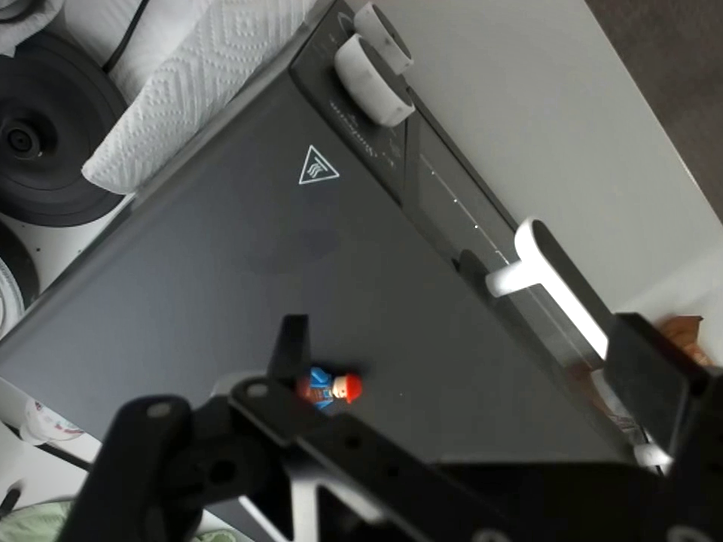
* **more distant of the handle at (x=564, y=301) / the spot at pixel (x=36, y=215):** The spot at pixel (x=36, y=215).
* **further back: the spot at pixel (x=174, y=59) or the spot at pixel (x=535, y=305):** The spot at pixel (x=535, y=305).
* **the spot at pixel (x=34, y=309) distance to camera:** 257 millimeters.
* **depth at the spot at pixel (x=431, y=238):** 237 millimeters.
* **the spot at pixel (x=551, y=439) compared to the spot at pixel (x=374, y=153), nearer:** The spot at pixel (x=374, y=153).
